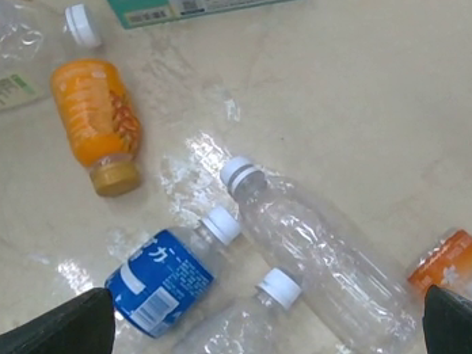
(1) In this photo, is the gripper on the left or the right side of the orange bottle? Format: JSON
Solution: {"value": "right"}
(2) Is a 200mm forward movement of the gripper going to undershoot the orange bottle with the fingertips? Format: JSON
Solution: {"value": true}
